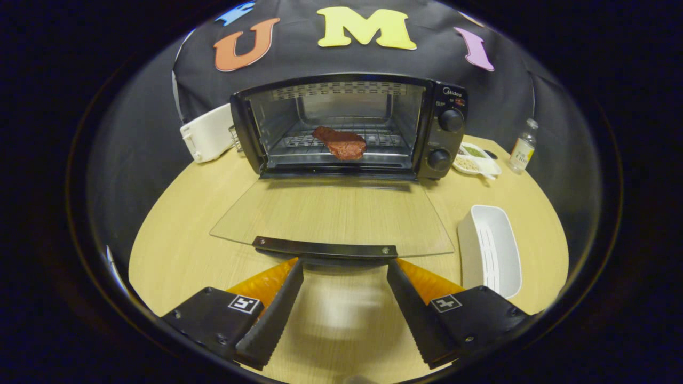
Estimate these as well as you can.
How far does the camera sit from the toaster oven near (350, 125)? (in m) 0.406 meters
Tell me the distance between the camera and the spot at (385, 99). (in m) 0.366 meters
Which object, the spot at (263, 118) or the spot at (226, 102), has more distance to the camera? the spot at (226, 102)
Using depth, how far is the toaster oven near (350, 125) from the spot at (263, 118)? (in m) 0.230 meters
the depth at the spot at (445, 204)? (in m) 0.253 meters
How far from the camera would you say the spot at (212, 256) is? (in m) 0.181 meters
